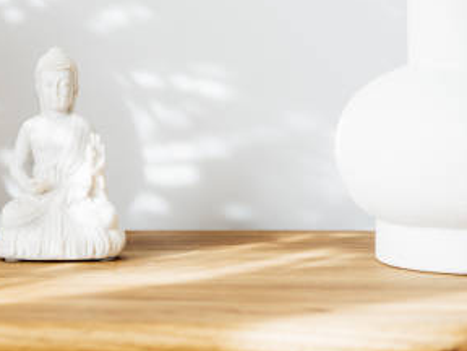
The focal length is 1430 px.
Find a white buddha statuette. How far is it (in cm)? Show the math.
Pixel: (59, 179)
Endpoints: (55, 47), (60, 259)
Span in the image = √((60 − 55)² + (259 − 47)²) = 212 px
Actual span ≈ 14.7 cm
Depth = focal length × actual span / span in the image = 1430 × 14.7 / 212 = 99.2 cm
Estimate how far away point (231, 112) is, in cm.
111.5
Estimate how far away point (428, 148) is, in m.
0.92
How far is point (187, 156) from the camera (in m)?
1.12
